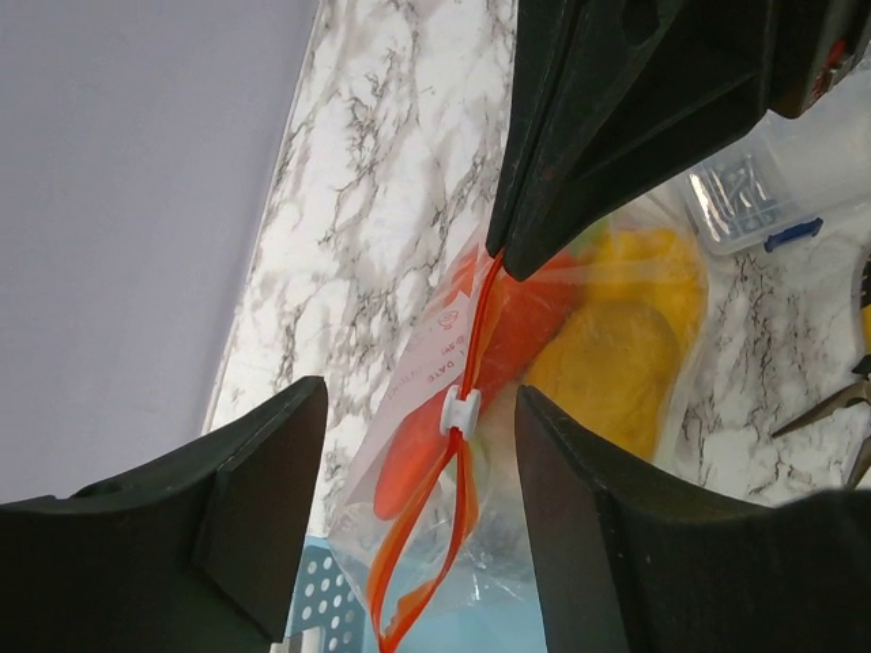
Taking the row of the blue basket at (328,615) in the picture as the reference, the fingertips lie above it.
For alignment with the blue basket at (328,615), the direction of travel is left.
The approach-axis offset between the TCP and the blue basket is 0.6 centimeters.
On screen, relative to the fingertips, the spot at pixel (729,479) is lower.
